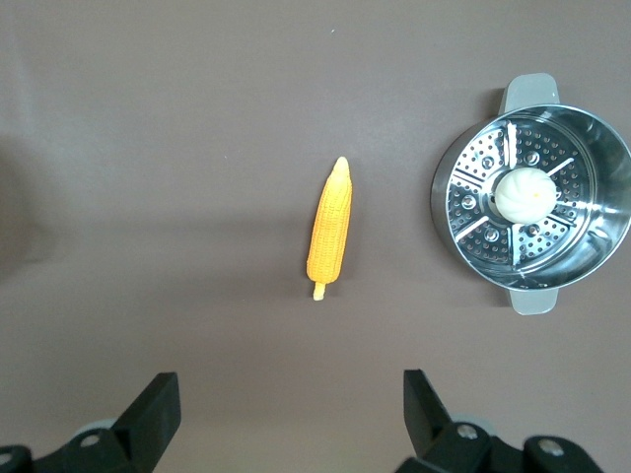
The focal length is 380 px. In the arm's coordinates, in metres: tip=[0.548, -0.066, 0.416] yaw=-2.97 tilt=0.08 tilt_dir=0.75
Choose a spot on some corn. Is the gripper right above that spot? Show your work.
Corn: at (327, 238)
Where the gripper would land: (324, 238)
Offset right in the image ≈ 0.004 m
Offset up in the image ≈ 0.000 m
Image right, in the arm's axes = (cos(yaw), sin(yaw)) = (cos(-2.97), sin(-2.97)) = (-0.985, -0.171)
Image up, in the arm's axes = (-sin(yaw), cos(yaw)) = (0.171, -0.985)
Move = offset right * image right + offset up * image up = 0.004 * (-0.985, -0.171) + 0.000 * (0.171, -0.985) = (-0.004, -0.001) m
New position = tip + move = (0.548, -0.066) + (-0.004, -0.001) = (0.544, -0.067) m
Distance to move = sqrt((-0.004)^2 + (-0.001)^2) = 0.004 m
Lined up (within 0.02 m)? 0.004 < 0.02, so yes
